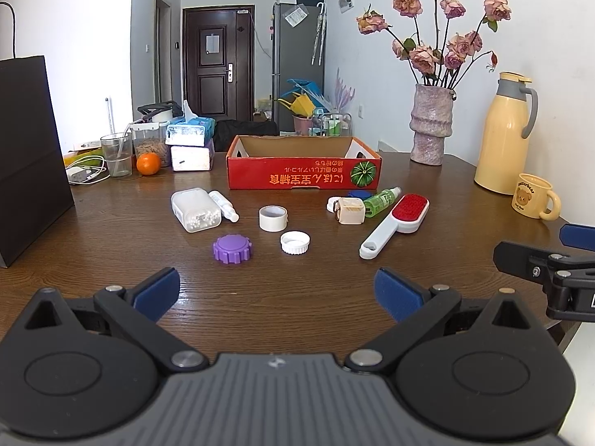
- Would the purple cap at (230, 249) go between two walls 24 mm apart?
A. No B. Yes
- A.
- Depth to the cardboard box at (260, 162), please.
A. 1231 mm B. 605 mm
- B.
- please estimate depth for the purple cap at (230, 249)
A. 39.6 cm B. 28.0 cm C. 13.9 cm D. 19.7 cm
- A.
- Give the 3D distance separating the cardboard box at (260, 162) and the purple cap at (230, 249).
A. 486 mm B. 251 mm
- B.
